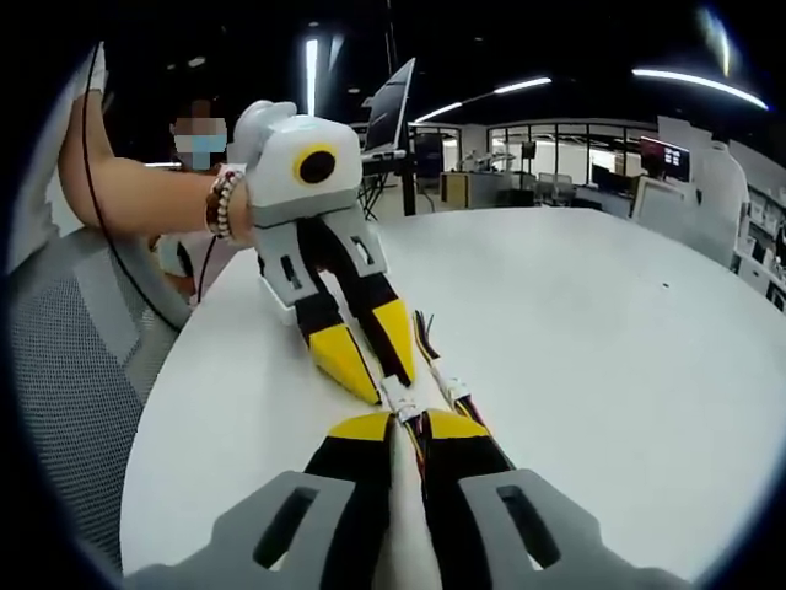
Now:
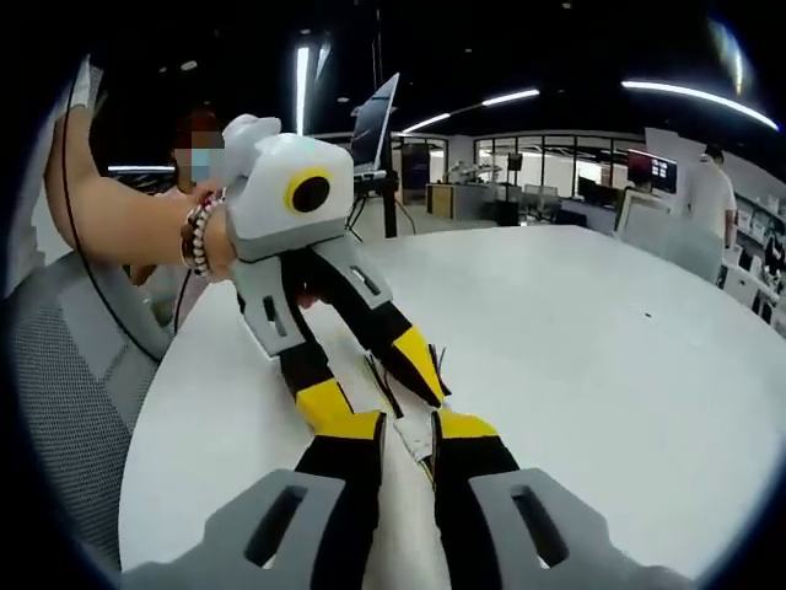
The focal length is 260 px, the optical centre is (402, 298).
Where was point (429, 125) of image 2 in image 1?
[441, 115]
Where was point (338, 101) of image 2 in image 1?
[348, 92]
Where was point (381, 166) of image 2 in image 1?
[400, 146]
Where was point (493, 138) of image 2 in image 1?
[506, 126]
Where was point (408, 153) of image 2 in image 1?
[421, 142]
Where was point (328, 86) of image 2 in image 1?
[339, 77]
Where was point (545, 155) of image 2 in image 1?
[559, 143]
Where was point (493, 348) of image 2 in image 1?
[514, 303]
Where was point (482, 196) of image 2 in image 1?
[496, 184]
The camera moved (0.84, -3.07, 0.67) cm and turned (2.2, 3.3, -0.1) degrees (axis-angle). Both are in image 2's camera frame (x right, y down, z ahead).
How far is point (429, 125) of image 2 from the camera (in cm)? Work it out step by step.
Same point in image 1: (441, 115)
Lens distortion: too large to triangulate
Estimated depth ≈ 521.0 cm
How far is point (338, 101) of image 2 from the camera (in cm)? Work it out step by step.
Same point in image 1: (348, 92)
Lens distortion: too large to triangulate
Estimated depth ≈ 383.0 cm
